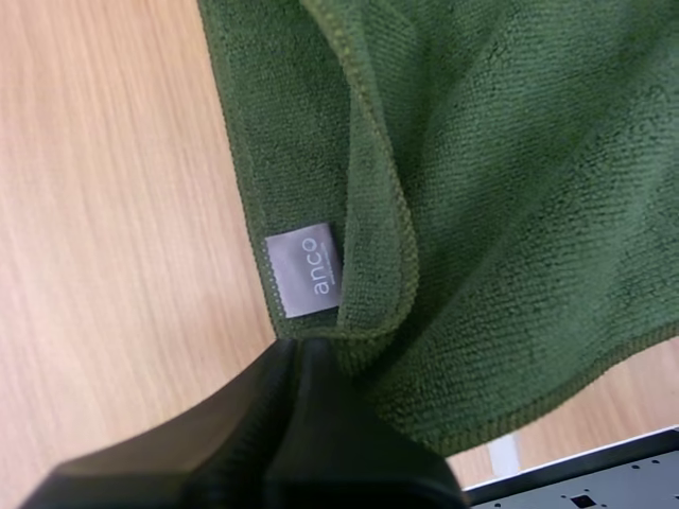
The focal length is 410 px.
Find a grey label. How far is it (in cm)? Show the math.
Location: (302, 255)
Edge pixels: (297, 230), (317, 310)
Size in pixels = sqrt((317 - 297)^2 + (310 - 230)^2) = 82 px
Actual size ≈ 3.2 cm
Depth = focal length * actual size / size in pixels = 410 * 3.2 / 82 = 16.0 cm
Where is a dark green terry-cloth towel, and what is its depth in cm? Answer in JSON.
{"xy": [482, 147], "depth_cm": 17.3}
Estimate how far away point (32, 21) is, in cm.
15.7
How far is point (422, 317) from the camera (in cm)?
16.0
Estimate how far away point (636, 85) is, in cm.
16.8
